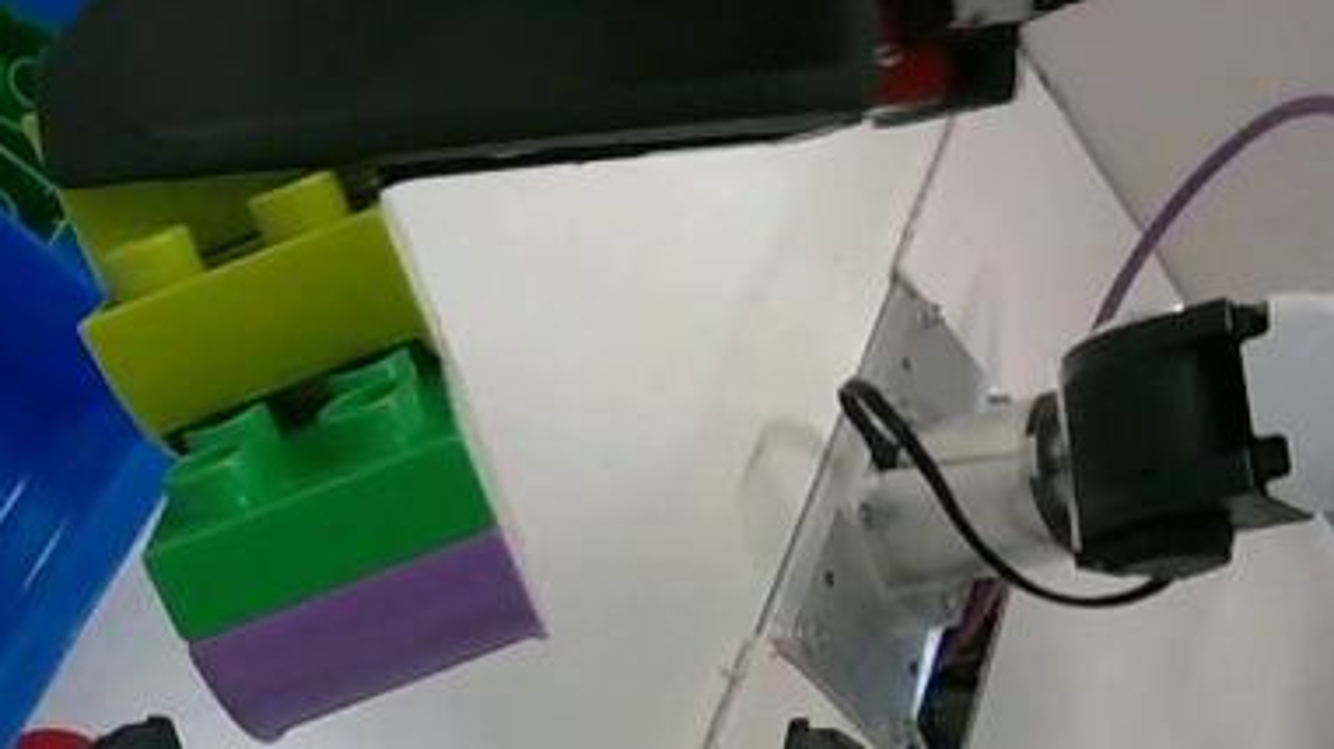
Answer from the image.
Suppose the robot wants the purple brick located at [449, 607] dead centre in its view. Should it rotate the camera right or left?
left

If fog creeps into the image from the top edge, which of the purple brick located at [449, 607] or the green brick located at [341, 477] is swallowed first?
the green brick

